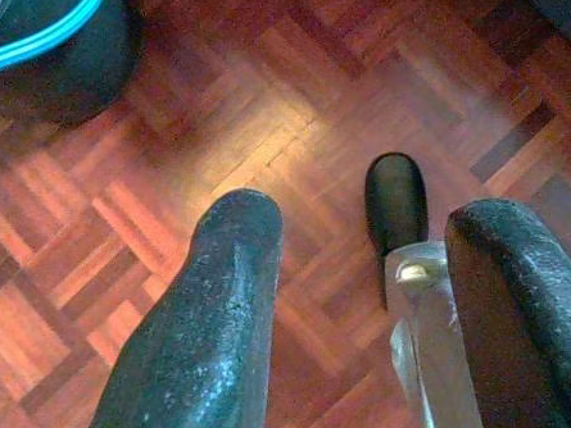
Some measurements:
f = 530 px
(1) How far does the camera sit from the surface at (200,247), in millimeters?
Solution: 79 mm
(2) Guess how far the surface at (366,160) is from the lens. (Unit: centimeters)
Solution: 64.3 cm
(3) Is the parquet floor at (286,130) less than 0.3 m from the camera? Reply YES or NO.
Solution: NO
